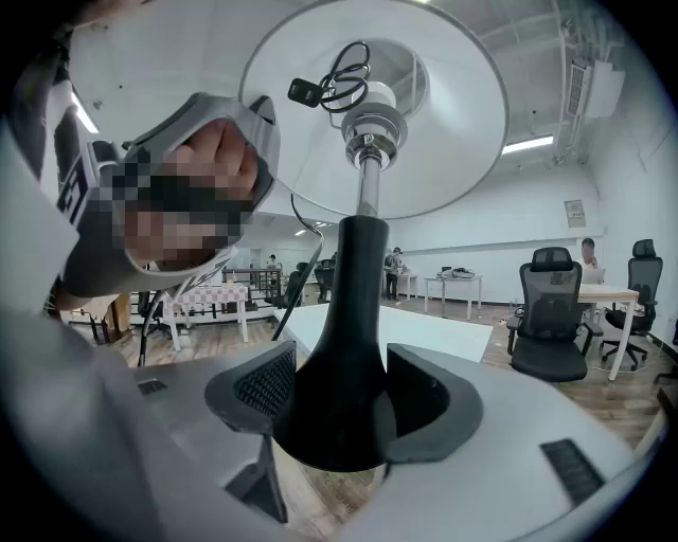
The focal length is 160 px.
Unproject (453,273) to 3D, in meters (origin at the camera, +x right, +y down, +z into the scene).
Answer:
(2.109, 0.123, 2.642)

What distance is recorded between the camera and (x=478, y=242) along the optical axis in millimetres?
3164

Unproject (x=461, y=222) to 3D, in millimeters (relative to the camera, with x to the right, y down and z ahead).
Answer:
(3068, -1131, 3463)

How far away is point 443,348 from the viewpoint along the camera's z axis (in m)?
0.44

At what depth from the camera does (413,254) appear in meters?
4.50

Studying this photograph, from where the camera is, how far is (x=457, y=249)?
3.59 metres

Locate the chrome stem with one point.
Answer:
(368,185)

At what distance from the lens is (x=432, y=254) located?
160.71 inches

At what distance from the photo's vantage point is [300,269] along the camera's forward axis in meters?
2.56

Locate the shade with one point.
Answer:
[424, 118]

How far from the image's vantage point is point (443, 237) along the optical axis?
12.595 feet

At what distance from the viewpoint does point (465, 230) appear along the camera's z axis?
3.40 metres
